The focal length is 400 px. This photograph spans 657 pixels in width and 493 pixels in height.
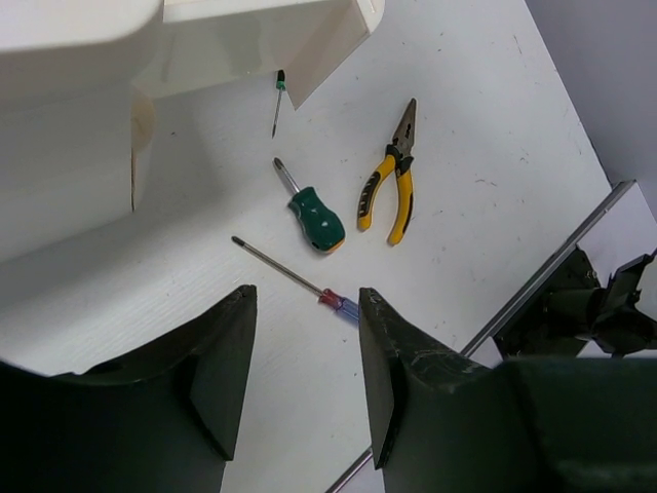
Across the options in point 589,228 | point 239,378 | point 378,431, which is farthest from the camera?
point 589,228

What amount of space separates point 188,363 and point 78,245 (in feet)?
0.89

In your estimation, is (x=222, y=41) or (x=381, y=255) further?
(x=381, y=255)

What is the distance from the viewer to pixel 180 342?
0.300 ft

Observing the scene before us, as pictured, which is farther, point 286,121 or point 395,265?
point 395,265

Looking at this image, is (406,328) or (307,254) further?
(307,254)

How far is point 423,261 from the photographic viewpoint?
439mm

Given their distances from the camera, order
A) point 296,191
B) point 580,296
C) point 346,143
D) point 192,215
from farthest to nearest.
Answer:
point 580,296 → point 346,143 → point 296,191 → point 192,215

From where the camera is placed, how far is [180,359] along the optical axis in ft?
0.26

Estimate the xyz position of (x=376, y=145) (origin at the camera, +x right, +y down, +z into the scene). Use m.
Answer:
(0.058, -0.111, 0.424)

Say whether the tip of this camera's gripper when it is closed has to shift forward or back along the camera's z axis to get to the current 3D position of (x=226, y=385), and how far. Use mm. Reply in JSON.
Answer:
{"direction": "back", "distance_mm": 41}

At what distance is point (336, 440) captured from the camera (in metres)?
0.38

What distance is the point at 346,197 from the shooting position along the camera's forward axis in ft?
1.33

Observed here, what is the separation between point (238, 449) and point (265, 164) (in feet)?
0.82

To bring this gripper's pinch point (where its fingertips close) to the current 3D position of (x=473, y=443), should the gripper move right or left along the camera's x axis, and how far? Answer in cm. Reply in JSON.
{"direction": "right", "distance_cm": 2.3}

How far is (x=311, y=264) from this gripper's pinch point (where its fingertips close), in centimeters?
23.3

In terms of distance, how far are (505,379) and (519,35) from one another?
639mm

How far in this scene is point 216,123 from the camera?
35.4 centimetres

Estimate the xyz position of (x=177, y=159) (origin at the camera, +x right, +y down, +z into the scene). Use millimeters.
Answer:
(-121, -76, 338)

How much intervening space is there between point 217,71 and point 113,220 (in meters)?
0.19

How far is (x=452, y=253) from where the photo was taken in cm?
45.7

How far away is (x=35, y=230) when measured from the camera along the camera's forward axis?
0.25 m

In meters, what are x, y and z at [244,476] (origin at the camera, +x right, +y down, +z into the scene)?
(-0.065, 0.192, 0.340)

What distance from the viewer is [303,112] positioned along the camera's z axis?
0.39 metres

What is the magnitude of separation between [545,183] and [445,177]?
0.579 feet

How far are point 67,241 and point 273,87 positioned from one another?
0.728 ft

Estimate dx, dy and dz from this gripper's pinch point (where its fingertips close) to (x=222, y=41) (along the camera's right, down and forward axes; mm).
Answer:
(-32, -96, 3)
